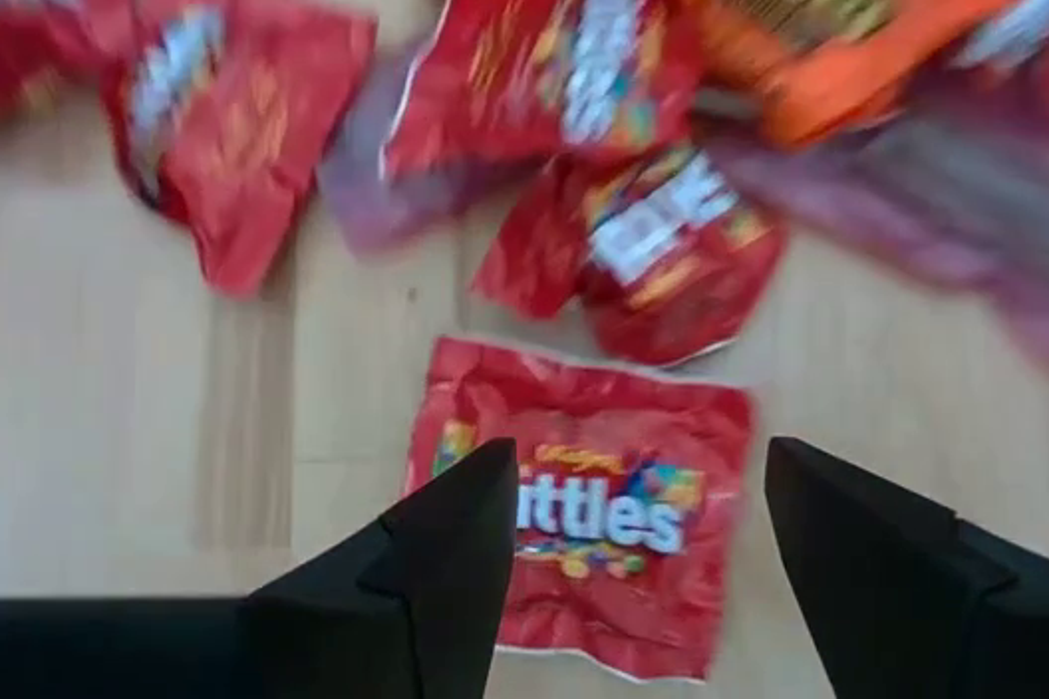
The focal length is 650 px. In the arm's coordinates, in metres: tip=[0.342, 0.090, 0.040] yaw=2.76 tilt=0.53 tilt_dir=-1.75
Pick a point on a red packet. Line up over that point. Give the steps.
Red packet: pixel (630, 439)
Going straight down, the gripper lands at: (652, 454)
Gap right in the image: about -0.005 m
Gap up in the image: about 0.004 m
Image right, in the arm's axes = (cos(yaw), sin(yaw)) = (cos(2.76), sin(2.76)) = (-0.928, 0.372)
Image up, in the arm's axes = (-sin(yaw), cos(yaw)) = (-0.372, -0.928)
Move = gap right * image right + gap up * image up = -0.005 * (-0.928, 0.372) + 0.004 * (-0.372, -0.928) = (0.003, -0.006) m
Target = tip + move = (0.342, 0.090) + (0.003, -0.006) = (0.345, 0.084) m
Distance to move = sqrt(0.003^2 + (-0.006)^2) = 0.007 m
Already lined up (within 0.02 m)? 0.007 < 0.02, so yes
